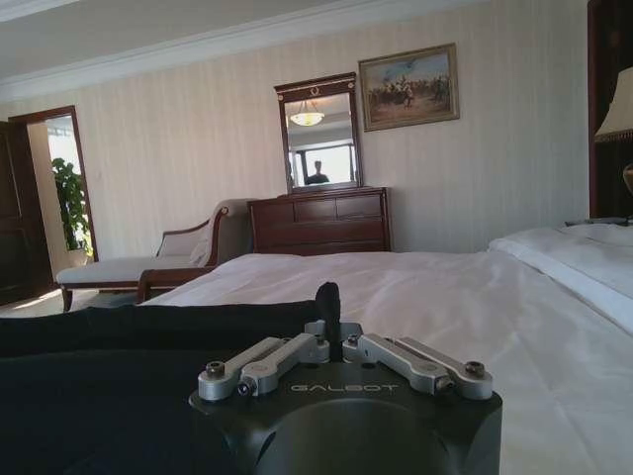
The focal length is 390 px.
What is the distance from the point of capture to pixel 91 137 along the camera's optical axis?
4.201 m

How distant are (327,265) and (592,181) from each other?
2728 millimetres

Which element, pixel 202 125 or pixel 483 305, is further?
pixel 202 125

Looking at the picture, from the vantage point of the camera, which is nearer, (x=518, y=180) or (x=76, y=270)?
(x=518, y=180)

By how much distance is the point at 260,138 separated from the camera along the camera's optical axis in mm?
3701

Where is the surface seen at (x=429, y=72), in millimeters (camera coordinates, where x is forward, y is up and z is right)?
(3234, 1411, 992)

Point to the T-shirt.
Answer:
[120,341]

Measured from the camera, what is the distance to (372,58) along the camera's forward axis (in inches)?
131.38

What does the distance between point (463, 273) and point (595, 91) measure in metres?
2.766

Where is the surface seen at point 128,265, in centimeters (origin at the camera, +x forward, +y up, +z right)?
(364.1, -23.7, -173.3)

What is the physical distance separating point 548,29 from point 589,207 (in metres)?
1.428

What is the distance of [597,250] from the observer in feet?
2.753

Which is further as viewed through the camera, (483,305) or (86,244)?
(86,244)

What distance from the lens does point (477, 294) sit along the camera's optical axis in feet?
2.676

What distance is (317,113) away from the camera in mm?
3487

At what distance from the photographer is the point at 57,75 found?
165.00 inches

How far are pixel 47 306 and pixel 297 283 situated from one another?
12.622 feet

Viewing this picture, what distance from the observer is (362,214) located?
3.058 metres
